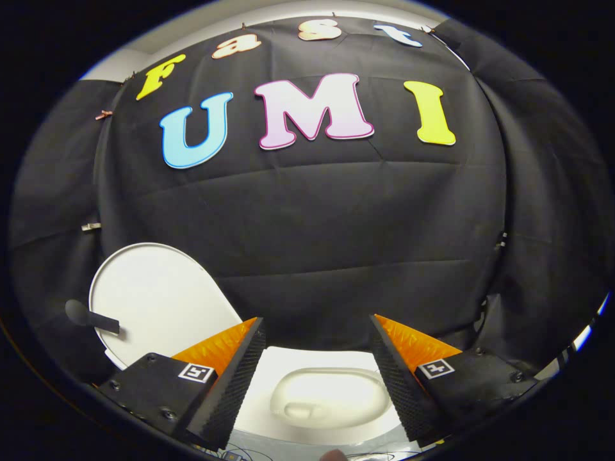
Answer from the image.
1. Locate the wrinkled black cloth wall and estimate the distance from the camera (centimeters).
(x=311, y=244), 67.4 centimeters
